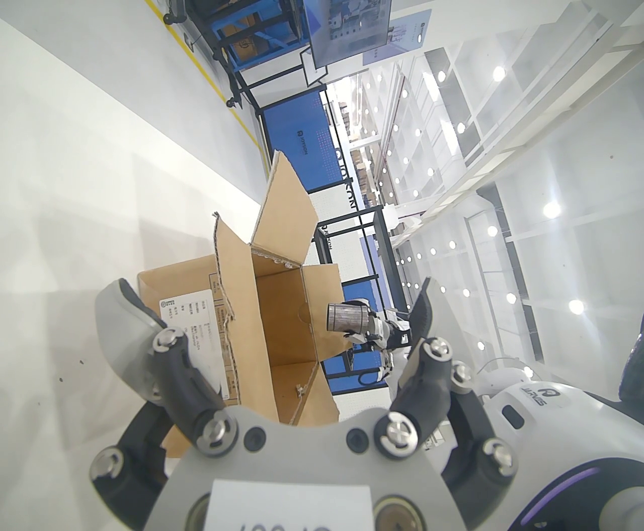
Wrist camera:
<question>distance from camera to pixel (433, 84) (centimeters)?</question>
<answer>424.2</answer>
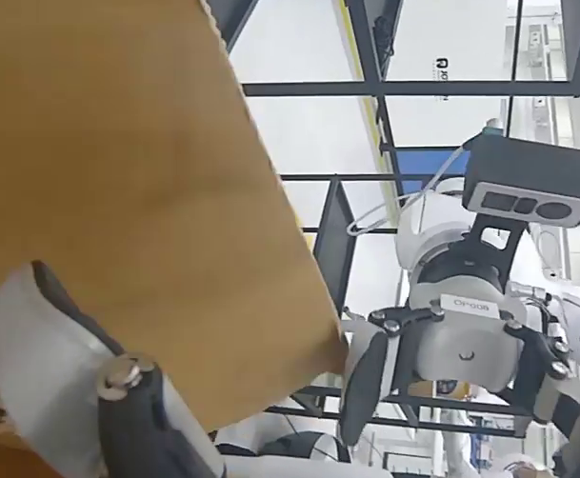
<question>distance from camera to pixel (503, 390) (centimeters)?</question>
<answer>23.6</answer>
